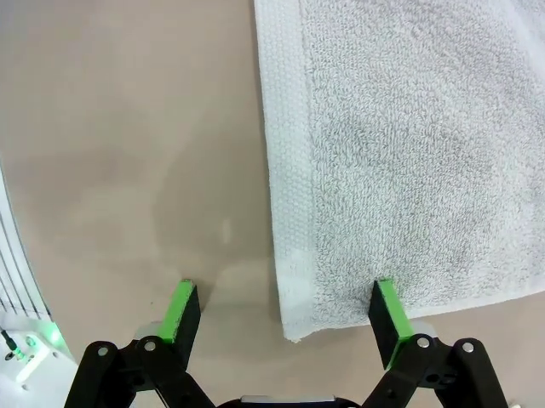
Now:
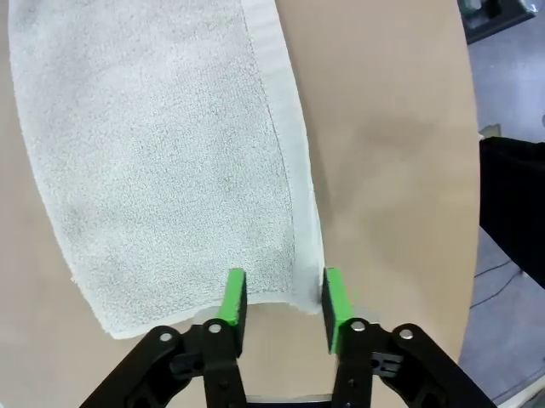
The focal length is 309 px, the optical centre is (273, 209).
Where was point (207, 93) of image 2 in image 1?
out of view
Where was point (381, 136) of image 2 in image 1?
out of view
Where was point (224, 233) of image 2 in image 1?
out of view
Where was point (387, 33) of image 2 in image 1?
out of view
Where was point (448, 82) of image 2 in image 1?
out of view
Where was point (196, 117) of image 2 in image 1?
out of view
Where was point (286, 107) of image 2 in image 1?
out of view
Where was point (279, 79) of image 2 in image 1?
out of view
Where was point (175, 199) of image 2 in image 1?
out of view
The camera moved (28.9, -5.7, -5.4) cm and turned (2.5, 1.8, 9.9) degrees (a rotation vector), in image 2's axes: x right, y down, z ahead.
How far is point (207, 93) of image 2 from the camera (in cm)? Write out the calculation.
Same point in image 1: out of view, so can't triangulate
Estimated depth ~ 16.3 cm
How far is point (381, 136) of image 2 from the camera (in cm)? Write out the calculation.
Same point in image 1: out of view, so can't triangulate
Estimated depth ~ 17.7 cm
